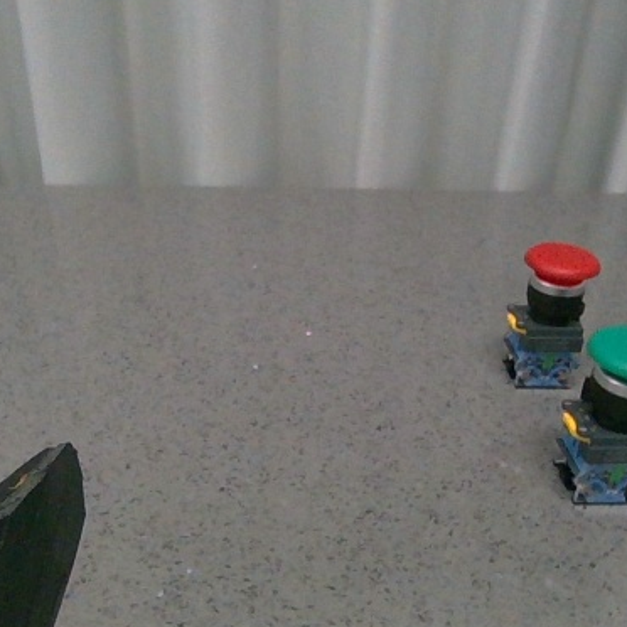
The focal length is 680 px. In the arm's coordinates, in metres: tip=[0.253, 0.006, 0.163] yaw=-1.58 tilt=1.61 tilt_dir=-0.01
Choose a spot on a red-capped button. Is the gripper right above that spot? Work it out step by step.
Red-capped button: pixel (563, 265)
Spot straight below the gripper: below the picture
Error right in the picture ≈ 0.138 m
Error up in the picture ≈ 0.242 m
Picture right, in the arm's axes = (cos(yaw), sin(yaw)) = (cos(-1.58), sin(-1.58)) = (-0.009, -1.000)
Picture up, in the arm's axes = (-sin(yaw), cos(yaw)) = (1.000, -0.009)
Move = error right * picture right + error up * picture up = 0.138 * (-0.009, -1.000) + 0.242 * (1.000, -0.009) = (0.241, -0.140) m
Target = tip + move = (0.253, 0.006) + (0.241, -0.140) = (0.494, -0.134) m
Length of the move = sqrt(0.241^2 + (-0.140)^2) = 0.279 m
Lined up (within 0.02 m)? 0.279 >= 0.02, so no
